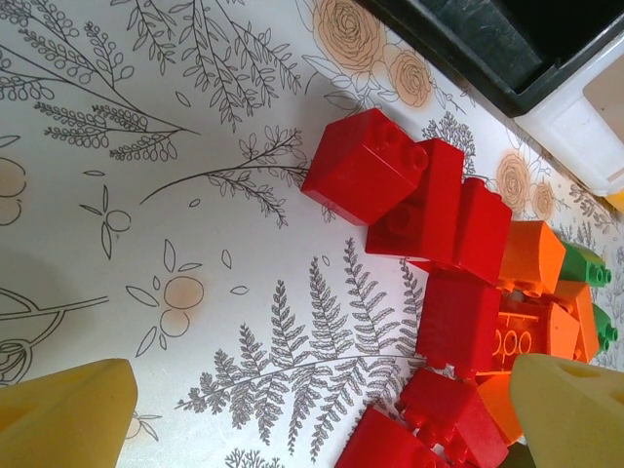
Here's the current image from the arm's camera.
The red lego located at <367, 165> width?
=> About 40 mm.
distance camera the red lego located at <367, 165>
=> Looks like 136 mm.
